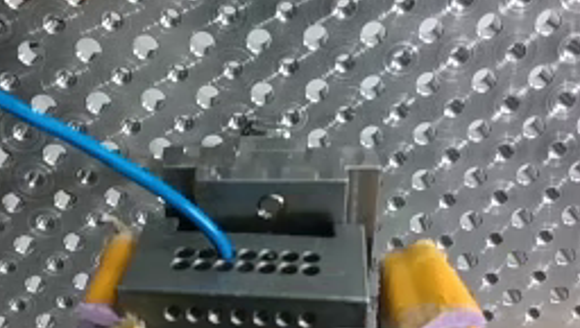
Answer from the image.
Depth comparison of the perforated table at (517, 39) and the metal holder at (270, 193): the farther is the perforated table.
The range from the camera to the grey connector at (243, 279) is 111 millimetres.
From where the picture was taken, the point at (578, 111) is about 257 millimetres away.
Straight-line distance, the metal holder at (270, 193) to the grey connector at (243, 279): 17 millimetres.
